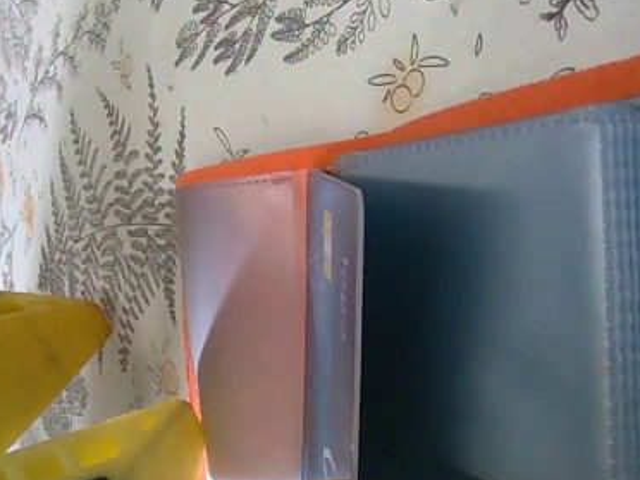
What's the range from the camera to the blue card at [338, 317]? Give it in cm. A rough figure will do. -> 11 centimeters
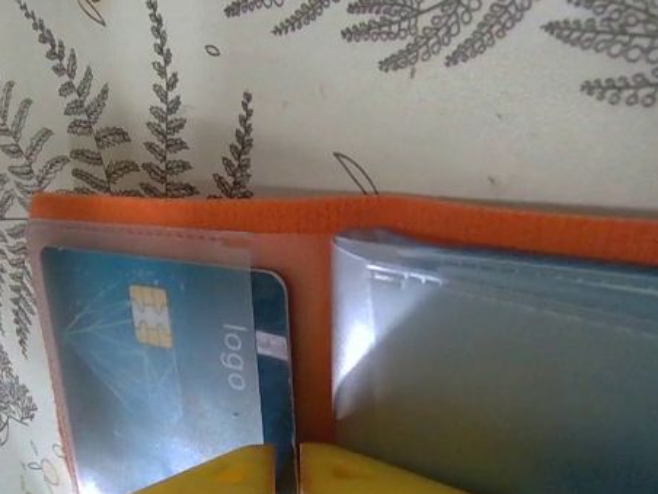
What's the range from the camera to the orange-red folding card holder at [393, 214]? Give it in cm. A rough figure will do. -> 8 centimeters
